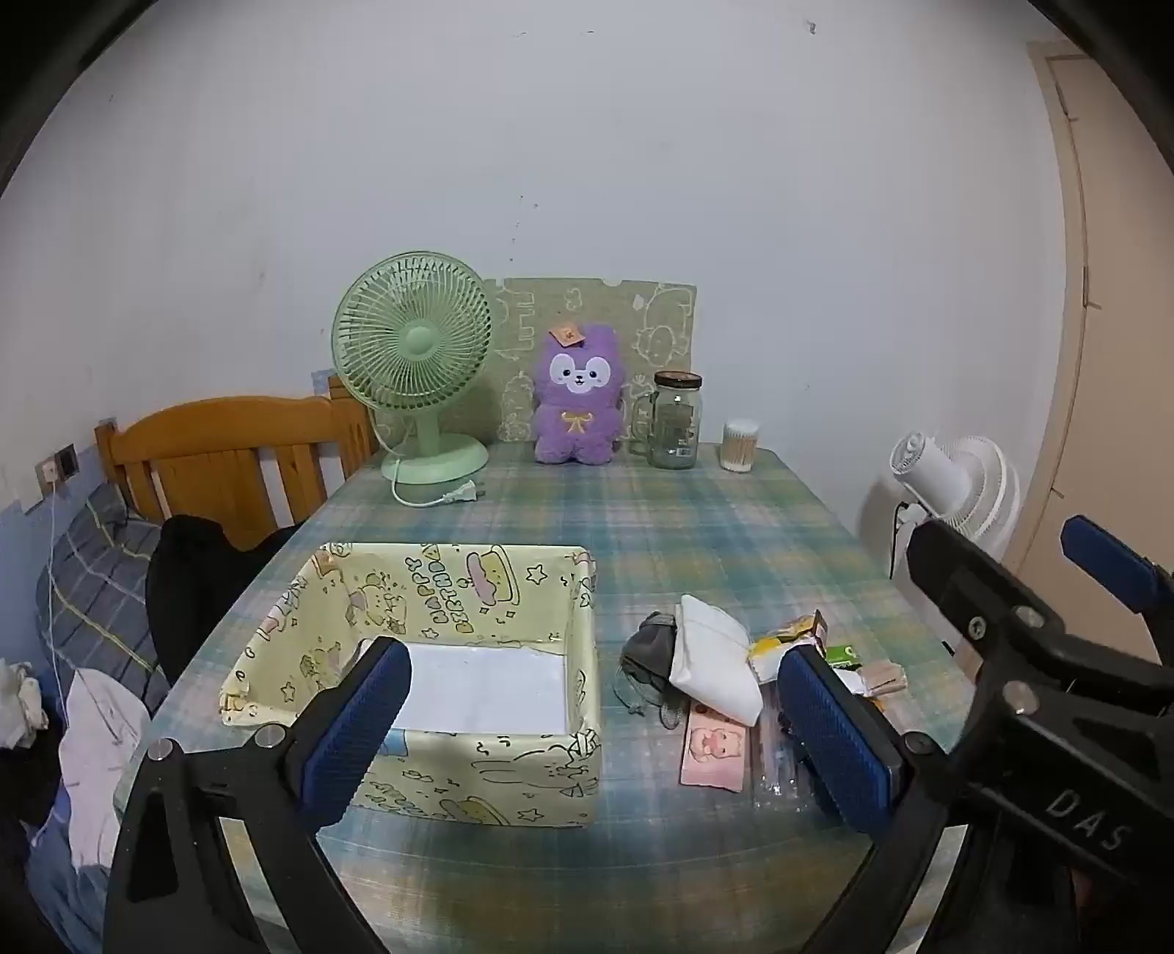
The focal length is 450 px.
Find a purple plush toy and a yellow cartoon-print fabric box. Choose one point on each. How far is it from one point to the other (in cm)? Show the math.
Purple plush toy: pixel (577, 382), depth ≈ 64.8 cm
Yellow cartoon-print fabric box: pixel (458, 594), depth ≈ 30.4 cm
Offset across the image ≈ 26.0 cm
Depth offset = 64.8 − 30.4 = 34.4 cm
Straight-line distance = √(offset across the image² + depth offset²) = √(26.0² + 34.4²) = 43.1 cm
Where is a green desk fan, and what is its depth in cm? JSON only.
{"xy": [413, 326], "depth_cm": 48.1}
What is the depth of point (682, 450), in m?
0.671
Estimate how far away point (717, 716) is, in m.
0.275
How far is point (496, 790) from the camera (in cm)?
18.3
